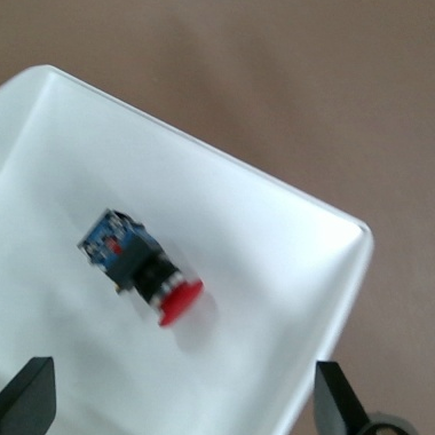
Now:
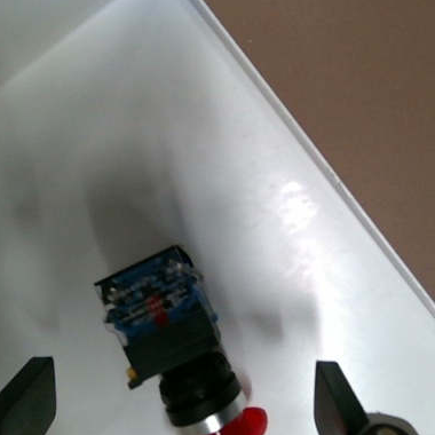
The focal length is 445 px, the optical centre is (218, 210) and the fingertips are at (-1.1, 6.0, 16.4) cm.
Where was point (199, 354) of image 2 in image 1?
[144, 257]
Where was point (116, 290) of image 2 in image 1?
[90, 246]
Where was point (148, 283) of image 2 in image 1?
[104, 235]
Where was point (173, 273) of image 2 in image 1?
[114, 224]
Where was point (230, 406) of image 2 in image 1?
[171, 276]
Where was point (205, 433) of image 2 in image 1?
[163, 294]
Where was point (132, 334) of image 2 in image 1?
[106, 264]
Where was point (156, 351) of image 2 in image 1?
[122, 266]
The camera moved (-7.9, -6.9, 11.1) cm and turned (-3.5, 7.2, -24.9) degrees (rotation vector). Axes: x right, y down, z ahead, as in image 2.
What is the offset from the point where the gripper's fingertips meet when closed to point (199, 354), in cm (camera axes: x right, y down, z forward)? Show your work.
Match in image 1: (144, 257)
Lens distortion: small
With the camera's turn undone = (144, 257) rotated by (3.5, -7.2, 24.9) degrees = (79, 183)
Disparity in y = 183 − 354 = -171 px
Pixels from centre = 183 − 210 = -27 px
Depth = (focal length × move down − pixels from centre × move ahead) ÷ disparity = (445 × (-6.9) − (-27) × 11.1) ÷ (-171) = (-3070.5 − (-299.7)) ÷ (-171) = -2770.8 ÷ (-171) = 16.2 cm
Right of the camera = (x − centre x) × depth ÷ focal length = (199 − 218) × 16.2 ÷ 445 = -0.7 cm
Down from the camera = (y − centre y) × depth ÷ focal length = (354 − 210) × 16.2 ÷ 445 = 5.2 cm
Offset = (right, down, depth) − fingertips = (-0.7, 5.2, 16.2) − (-1.1, 6.0, 16.4) = (0.4, -0.8, -0.2) cm
If I closed now, would that point be between the fingertips? yes
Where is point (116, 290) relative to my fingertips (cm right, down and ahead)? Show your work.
Match in image 1: (90, 246)
Lens distortion: small
With the camera's turn undone = (90, 246) rotated by (3.5, -7.2, 24.9) degrees = (31, 148)
Disparity in y = 148 − 290 = -142 px
Pixels from centre = 148 − 210 = -62 px
Depth = (focal length × move down − pixels from centre × move ahead) ÷ disparity = (445 × (-6.9) − (-62) × 11.1) ÷ (-142) = (-3070.5 − (-688.2)) ÷ (-142) = -2382.3 ÷ (-142) = 16.8 cm
Right of the camera = (x − centre x) × depth ÷ focal length = (116 − 218) × 16.8 ÷ 445 = -3.9 cm
Down from the camera = (y − centre y) × depth ÷ focal length = (290 − 210) × 16.8 ÷ 445 = 3.0 cm
Offset = (right, down, depth) − fingertips = (-3.9, 3.0, 16.8) − (-1.1, 6.0, 16.4) = (-2.8, -3.0, 0.4) cm
If I closed now, would that point be between the fingertips? no
